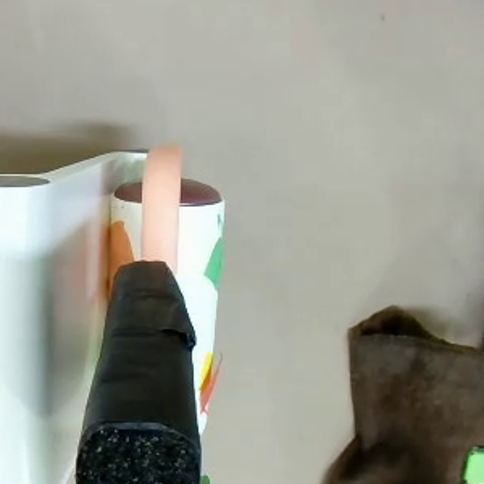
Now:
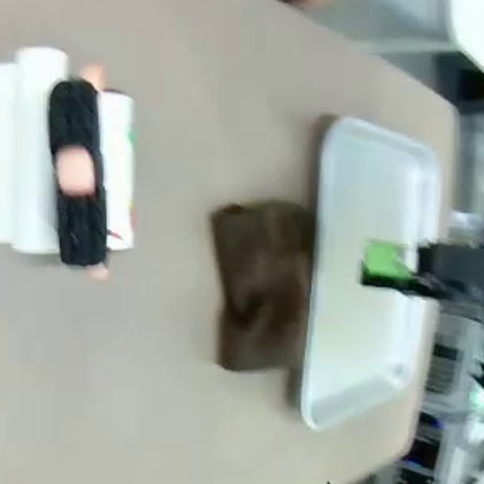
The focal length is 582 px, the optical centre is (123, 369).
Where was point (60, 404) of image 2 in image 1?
out of view
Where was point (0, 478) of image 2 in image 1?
out of view
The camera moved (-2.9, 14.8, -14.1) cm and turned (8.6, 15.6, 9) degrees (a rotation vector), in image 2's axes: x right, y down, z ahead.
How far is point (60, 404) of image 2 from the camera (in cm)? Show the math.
Same point in image 1: out of view, so can't triangulate
Depth: about 44.9 cm
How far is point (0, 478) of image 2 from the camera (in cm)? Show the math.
Same point in image 1: out of view, so can't triangulate
Depth: about 43.0 cm
